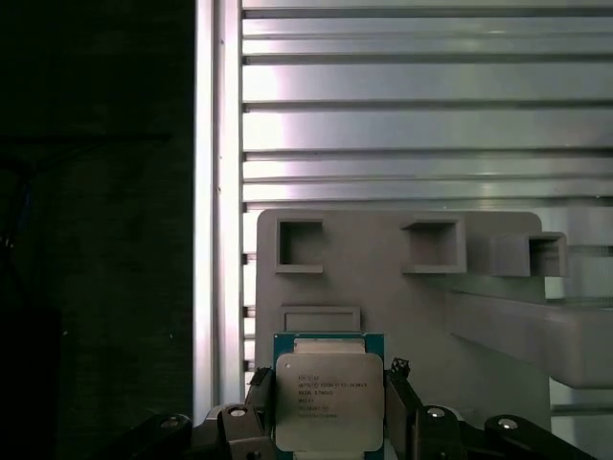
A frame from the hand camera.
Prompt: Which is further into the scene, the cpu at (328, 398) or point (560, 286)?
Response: point (560, 286)

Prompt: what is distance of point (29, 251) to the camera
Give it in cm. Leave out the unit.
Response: 111.2

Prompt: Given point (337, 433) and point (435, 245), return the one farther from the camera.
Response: point (435, 245)

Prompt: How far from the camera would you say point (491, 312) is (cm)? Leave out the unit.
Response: 21.6

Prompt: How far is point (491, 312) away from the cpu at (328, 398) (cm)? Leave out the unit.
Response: 12.1

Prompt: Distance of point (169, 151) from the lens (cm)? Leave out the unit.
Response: 113.4

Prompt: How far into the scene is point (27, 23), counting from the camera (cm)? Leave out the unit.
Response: 117.6

